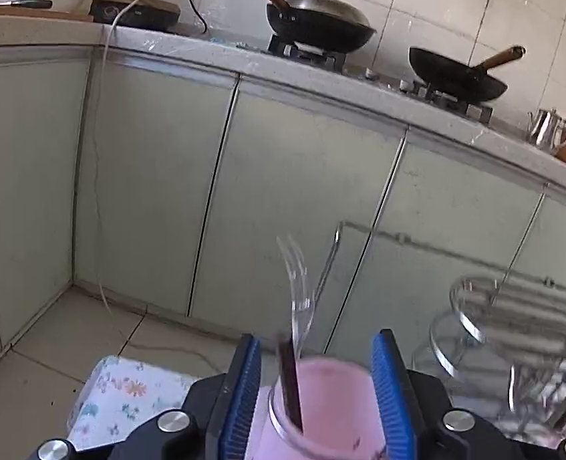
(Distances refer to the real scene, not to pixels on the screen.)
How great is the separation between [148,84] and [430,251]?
789mm

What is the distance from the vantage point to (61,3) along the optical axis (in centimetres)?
84.7

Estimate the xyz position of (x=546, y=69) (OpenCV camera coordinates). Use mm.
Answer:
(979, -619, 1238)

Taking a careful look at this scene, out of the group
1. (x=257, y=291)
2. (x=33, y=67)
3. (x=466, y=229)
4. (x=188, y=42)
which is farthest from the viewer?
(x=257, y=291)

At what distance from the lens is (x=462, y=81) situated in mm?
993

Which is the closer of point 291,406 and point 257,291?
point 291,406

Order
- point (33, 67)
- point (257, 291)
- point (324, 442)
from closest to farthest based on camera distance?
point (324, 442) < point (33, 67) < point (257, 291)

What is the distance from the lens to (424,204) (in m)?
0.930

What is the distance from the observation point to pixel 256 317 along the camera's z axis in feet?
3.615

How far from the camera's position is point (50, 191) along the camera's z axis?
2.892 feet

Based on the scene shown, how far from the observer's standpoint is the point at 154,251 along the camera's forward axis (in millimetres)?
1052

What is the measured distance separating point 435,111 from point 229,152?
0.472 metres

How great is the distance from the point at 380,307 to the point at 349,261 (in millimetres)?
162

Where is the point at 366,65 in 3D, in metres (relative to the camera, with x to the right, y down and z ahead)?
(0.283, -0.576, 1.335)

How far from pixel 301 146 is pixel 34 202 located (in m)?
0.630

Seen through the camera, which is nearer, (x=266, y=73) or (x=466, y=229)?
(x=266, y=73)

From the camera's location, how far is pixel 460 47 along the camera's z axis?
1265mm

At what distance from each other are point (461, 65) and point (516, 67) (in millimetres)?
520

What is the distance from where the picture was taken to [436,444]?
7.1 cm

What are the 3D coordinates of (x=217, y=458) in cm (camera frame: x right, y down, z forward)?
(-1.4, 4.6, 7.4)

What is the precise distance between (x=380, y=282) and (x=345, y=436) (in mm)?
872

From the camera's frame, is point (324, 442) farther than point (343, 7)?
No

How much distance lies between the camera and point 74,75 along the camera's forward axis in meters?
0.819
